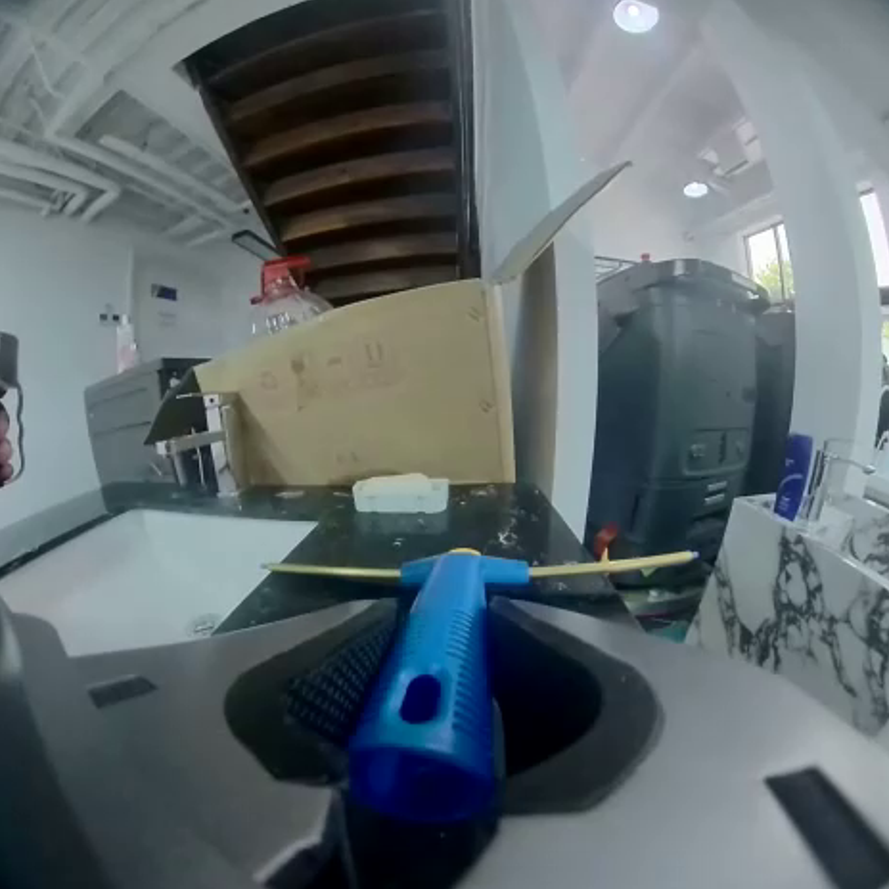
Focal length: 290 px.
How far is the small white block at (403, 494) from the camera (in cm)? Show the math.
True size ~ 12.4 cm
Opposite edges: (353, 494), (449, 494)
Apparent size = 449 - 353 = 96 px
Distance from the camera = focal length * true size / apparent size = 290 * 12.4 / 96 = 37.5 cm
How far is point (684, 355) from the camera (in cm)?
60.1
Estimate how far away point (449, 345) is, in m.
0.37
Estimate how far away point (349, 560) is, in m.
0.26
